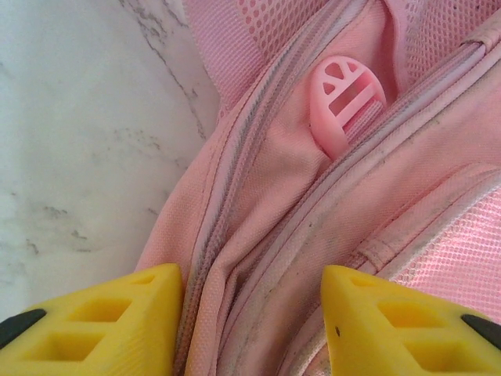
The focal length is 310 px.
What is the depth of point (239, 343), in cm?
10.2
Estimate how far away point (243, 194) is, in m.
0.109
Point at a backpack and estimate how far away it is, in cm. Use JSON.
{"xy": [383, 188], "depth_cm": 11.1}
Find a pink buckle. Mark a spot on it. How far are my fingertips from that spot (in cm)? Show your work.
Where the fingertips would meet: at (252, 282), depth ~ 9.5 cm
Pink buckle: at (343, 84), depth ~ 11.3 cm
Ahead = object depth - fingertip depth = 11.3 - 9.5 = 1.8 cm
Right of the fingertips ~ 3.4 cm
Down from the fingertips ~ -6.8 cm
Total distance = sqrt(ahead**2 + right**2 + down**2) = sqrt(1.8**2 + 3.4**2 + (-6.8)**2) = 7.8 cm
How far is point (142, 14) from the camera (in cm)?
10.0
